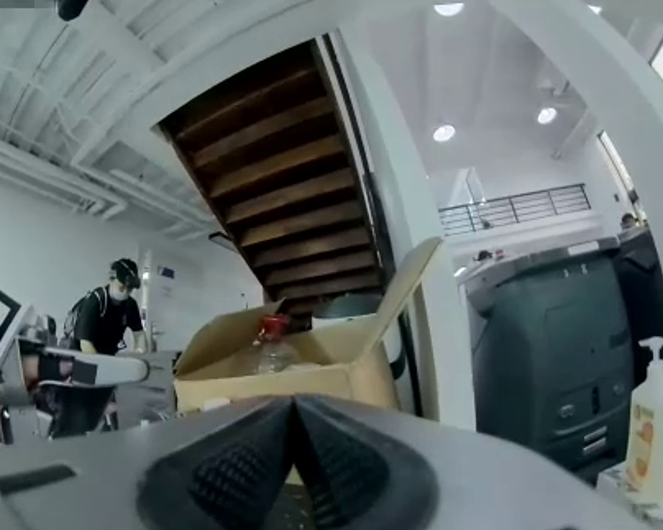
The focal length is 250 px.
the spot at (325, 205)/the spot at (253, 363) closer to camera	The spot at (253, 363)
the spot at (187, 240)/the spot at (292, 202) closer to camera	The spot at (292, 202)
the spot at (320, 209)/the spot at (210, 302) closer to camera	The spot at (320, 209)
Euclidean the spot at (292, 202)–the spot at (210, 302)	2.2 m
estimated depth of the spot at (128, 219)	2.3 m
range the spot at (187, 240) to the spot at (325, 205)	2.2 m
